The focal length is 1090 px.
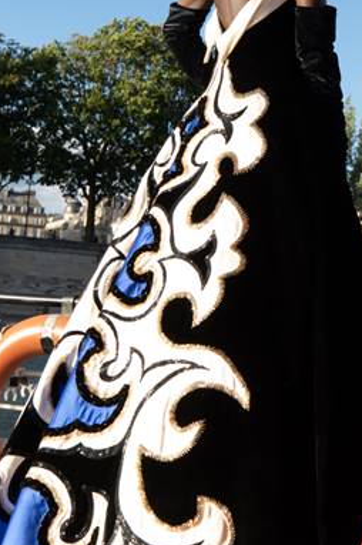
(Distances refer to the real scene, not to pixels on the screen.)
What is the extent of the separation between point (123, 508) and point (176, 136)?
0.82 meters

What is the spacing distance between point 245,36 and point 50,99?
47.5 meters

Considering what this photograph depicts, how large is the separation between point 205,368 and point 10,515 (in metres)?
0.47

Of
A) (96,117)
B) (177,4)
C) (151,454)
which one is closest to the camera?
(151,454)

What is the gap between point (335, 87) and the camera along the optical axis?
225cm

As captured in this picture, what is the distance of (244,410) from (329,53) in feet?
2.47

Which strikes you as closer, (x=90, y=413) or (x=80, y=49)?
(x=90, y=413)

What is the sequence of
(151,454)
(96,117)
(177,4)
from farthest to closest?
(96,117) → (177,4) → (151,454)

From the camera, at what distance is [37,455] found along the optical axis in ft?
7.07

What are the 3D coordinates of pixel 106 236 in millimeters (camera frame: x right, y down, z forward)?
(-3884, -1932, 57409)

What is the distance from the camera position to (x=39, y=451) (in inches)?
84.9

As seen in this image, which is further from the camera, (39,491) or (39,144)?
(39,144)

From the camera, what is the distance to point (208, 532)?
2019 mm

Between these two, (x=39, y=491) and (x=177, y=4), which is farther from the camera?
(x=177, y=4)

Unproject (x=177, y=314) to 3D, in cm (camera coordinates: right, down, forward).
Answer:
(-1, 8, 215)

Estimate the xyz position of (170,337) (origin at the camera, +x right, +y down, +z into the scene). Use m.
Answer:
(-0.02, 0.12, 2.13)

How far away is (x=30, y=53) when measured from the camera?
49927 mm

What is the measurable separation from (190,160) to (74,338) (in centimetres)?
44

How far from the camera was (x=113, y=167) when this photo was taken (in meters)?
49.6

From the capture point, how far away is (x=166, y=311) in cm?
216

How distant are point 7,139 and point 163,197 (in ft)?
155

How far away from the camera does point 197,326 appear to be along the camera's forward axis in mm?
2129

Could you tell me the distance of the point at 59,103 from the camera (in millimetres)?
49293
